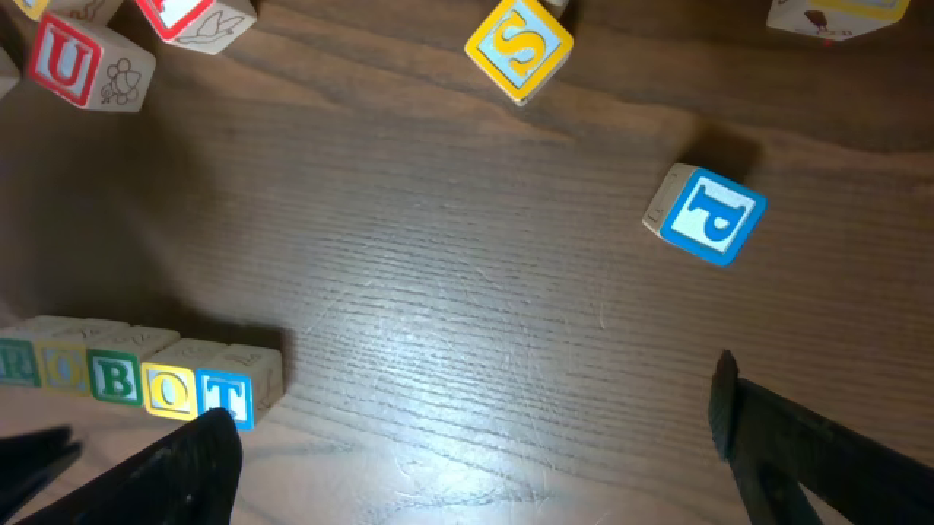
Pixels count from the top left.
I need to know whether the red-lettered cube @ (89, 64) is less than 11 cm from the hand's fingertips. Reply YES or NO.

NO.

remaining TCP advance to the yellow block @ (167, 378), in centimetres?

Approximately 11.5 cm.

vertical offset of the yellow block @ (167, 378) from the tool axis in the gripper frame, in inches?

Down 3.1 in.

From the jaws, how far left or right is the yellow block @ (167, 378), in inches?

Left 5.8 in.

